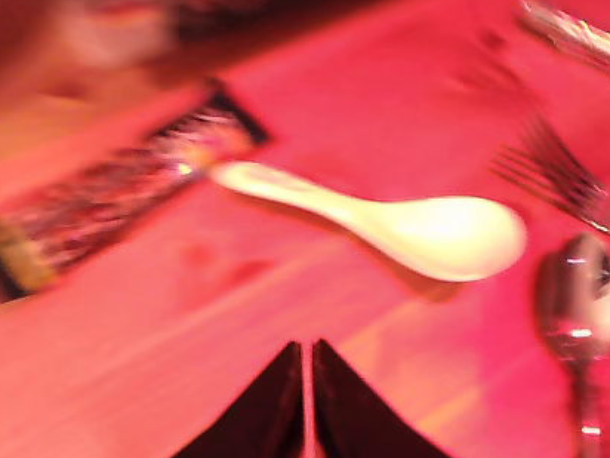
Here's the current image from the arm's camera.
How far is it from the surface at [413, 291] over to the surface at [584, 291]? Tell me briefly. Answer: The surface at [413, 291] and the surface at [584, 291] sit about 8.5 cm from each other.
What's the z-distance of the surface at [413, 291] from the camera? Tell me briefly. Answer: The surface at [413, 291] appears at a camera distance of 33.6 cm.
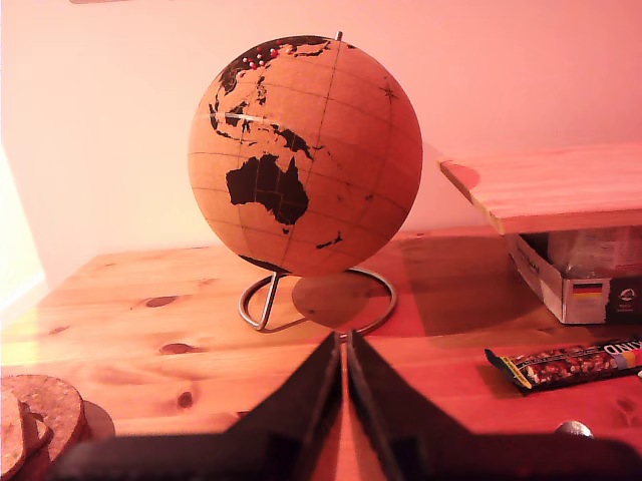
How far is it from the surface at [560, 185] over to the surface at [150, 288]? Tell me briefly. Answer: The surface at [560, 185] and the surface at [150, 288] sit about 55.0 cm from each other.
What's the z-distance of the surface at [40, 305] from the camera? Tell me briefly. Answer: The surface at [40, 305] appears at a camera distance of 65.1 cm.
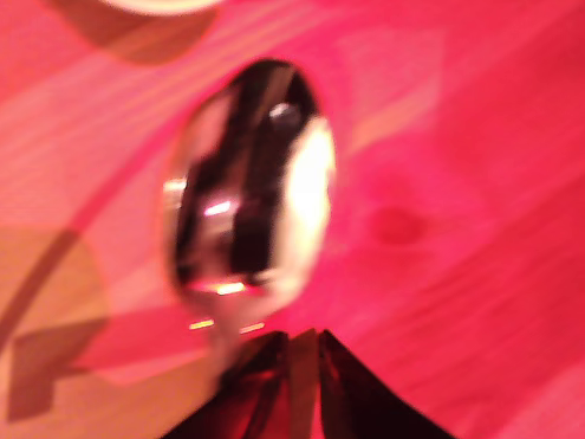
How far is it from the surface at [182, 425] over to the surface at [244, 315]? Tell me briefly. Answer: The surface at [182, 425] and the surface at [244, 315] sit about 4.3 cm from each other.
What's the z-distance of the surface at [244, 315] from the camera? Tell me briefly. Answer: The surface at [244, 315] appears at a camera distance of 12.9 cm.
